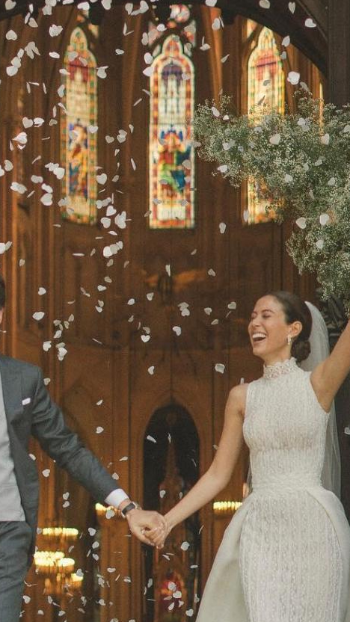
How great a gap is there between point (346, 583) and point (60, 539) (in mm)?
16902

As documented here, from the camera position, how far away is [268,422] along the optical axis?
590cm

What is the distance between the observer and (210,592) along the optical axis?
234 inches

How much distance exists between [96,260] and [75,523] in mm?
3837

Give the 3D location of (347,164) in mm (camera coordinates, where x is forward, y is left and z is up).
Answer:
(9076, -827, 702)

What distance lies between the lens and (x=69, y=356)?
26.1 meters

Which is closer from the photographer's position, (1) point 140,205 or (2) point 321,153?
(2) point 321,153

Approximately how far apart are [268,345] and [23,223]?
1768 centimetres

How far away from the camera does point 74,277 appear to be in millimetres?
25996

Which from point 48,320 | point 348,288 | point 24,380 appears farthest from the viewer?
point 48,320

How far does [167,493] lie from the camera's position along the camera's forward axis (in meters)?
26.9

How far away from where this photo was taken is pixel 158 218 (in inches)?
1087

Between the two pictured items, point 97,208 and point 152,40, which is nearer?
point 152,40

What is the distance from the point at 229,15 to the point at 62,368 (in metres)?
13.5

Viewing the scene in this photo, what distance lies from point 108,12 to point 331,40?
14690 mm

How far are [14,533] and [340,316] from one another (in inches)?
195

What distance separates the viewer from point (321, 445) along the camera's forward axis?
5.93m

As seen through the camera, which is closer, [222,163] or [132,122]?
[222,163]

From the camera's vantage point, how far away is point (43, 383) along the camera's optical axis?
5.39 metres

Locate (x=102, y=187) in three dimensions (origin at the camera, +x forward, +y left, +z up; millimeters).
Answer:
(24893, 954, 1636)

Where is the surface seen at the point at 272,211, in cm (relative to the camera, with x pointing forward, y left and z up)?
(970, -50, 51)

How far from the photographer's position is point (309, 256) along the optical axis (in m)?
9.03

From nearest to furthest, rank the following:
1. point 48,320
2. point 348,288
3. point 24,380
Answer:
1. point 24,380
2. point 348,288
3. point 48,320
